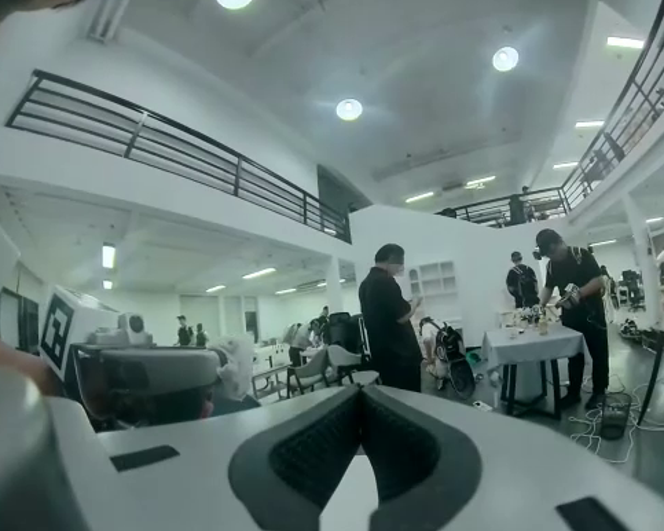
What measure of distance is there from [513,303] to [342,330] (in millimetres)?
3926

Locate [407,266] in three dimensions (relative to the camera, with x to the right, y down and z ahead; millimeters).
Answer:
(1847, 6, 4874)

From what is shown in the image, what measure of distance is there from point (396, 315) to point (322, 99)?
573.9 centimetres

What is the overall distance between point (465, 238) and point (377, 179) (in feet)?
16.20

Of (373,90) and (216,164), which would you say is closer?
(216,164)

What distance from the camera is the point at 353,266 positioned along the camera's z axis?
5.99 metres

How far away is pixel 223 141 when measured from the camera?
356.9cm

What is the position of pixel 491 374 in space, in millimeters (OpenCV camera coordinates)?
(1329, 920, 1312)

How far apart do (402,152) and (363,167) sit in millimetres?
1519

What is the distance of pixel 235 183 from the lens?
347.5cm

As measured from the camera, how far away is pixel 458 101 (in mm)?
4668

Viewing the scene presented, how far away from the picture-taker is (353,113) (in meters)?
4.29

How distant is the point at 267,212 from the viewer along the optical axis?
12.393ft

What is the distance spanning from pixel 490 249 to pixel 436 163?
5129 mm

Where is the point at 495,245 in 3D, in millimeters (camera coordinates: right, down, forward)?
(3842, -529, 4045)

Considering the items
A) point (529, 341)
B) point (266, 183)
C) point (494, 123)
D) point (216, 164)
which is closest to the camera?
point (529, 341)

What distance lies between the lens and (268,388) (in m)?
3.29

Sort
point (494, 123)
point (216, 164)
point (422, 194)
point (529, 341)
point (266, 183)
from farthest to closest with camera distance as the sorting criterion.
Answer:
point (422, 194), point (494, 123), point (266, 183), point (216, 164), point (529, 341)

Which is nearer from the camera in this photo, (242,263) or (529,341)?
(529,341)

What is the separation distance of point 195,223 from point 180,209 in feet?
1.26

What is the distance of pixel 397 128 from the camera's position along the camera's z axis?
5824mm

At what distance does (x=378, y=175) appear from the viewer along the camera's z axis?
7.90m

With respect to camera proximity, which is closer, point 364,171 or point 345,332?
point 345,332
